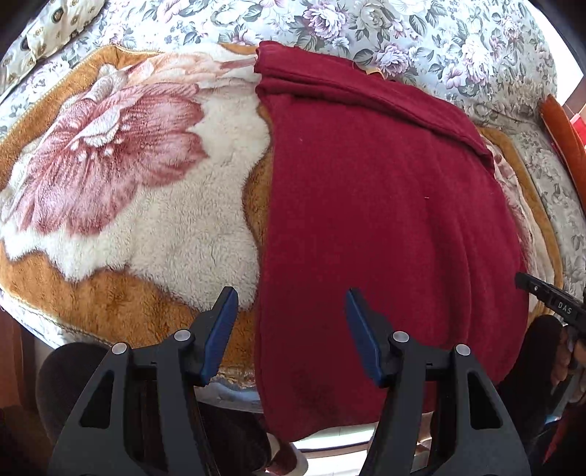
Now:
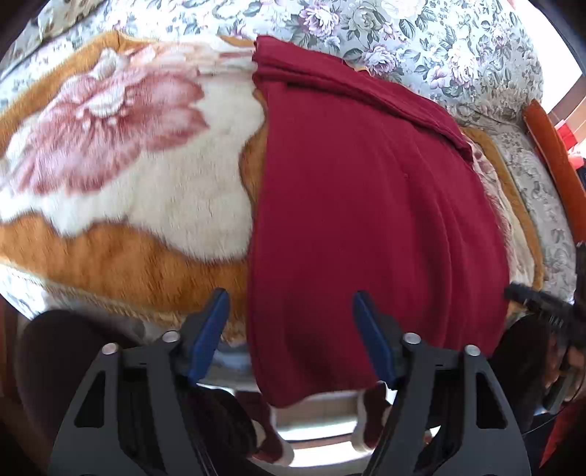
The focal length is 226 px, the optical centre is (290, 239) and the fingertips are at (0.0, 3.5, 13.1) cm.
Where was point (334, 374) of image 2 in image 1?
[344, 412]
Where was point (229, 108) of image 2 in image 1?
[231, 130]
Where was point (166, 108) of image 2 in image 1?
[162, 135]
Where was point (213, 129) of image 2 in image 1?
[213, 157]
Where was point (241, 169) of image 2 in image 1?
[244, 205]
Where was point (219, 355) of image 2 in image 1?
[231, 391]
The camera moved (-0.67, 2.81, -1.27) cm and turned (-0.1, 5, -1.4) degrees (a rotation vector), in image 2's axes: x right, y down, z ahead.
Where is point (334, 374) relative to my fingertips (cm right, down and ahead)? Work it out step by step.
Match in image 1: (344, 412)
Lens distortion: too large to triangulate
Depth ≈ 13.6 cm
Right of the camera ≈ 3.1 cm
Down from the camera ≈ 9.5 cm
Offset = (right, down, depth) - fingertips = (3.1, 9.5, 13.6) - (0.0, 3.5, 13.1) = (3.1, 6.0, 0.5) cm
Between the fingers? no
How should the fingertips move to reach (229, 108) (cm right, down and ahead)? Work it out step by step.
Match in image 1: (231, 130)
Lens distortion: too large to triangulate
Depth ≈ 18.8 cm
Right of the camera ≈ -6.0 cm
Down from the camera ≈ -12.8 cm
Offset = (right, down, depth) - fingertips = (-6.0, -12.8, 18.8) - (0.0, 3.5, 13.1) = (-6.0, -16.3, 5.7) cm
Between the fingers? no
